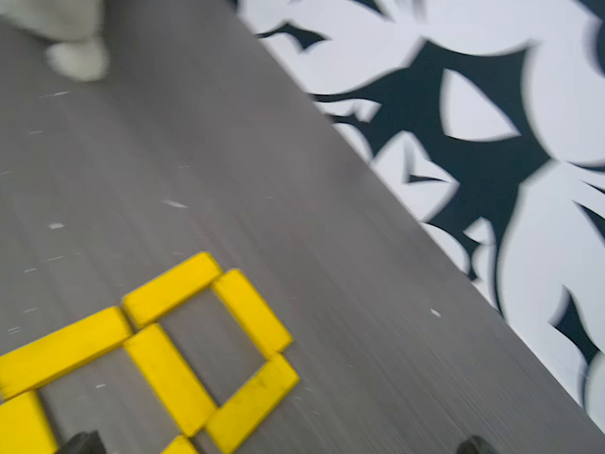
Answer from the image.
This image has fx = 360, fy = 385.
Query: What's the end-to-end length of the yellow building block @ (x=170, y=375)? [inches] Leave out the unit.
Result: 3.5
